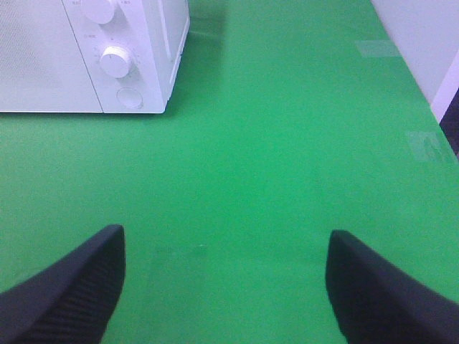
<question>Lateral offset, tool tip to the microwave near <94, 54>?</question>
<answer>Left by 161 millimeters.</answer>
<question>What's the along-axis gap between the gripper tips and the microwave near <94, 54>?</question>
<answer>370 millimeters.</answer>
<question>Is moving up or moving down in the wrist cam view what aims the gripper at the microwave near <94, 54>?</question>
<answer>Up.</answer>
